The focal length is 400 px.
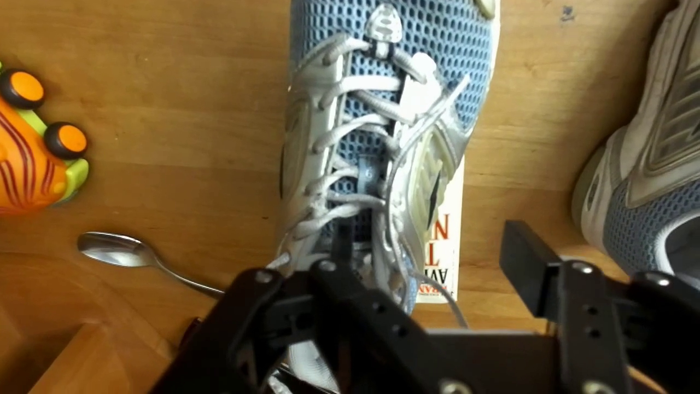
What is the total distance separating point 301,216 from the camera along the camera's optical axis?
16.5 centimetres

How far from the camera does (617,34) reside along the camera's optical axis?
250 mm

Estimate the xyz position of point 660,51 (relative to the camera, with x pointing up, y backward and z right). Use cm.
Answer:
(8.8, -23.9, 18.3)

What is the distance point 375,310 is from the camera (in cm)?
9.3

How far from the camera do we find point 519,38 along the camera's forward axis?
0.256 meters

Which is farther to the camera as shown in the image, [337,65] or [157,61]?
[157,61]

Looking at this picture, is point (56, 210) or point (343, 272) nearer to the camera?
point (343, 272)

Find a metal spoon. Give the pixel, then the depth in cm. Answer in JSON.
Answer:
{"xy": [117, 251], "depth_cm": 36.1}

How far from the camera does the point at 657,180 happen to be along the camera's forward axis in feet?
0.766

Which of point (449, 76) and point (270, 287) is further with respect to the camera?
point (449, 76)

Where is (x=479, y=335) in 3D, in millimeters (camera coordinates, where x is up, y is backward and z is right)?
(-32, -95, 30)

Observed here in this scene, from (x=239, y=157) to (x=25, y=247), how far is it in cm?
25.2

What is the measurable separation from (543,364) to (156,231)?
35.7cm

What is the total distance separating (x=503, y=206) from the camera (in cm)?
32.3

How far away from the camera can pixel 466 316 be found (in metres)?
0.394

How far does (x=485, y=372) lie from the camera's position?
83 mm

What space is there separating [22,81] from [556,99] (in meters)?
0.370

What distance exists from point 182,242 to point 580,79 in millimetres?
347

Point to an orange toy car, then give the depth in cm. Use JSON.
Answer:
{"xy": [24, 163], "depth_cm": 27.9}
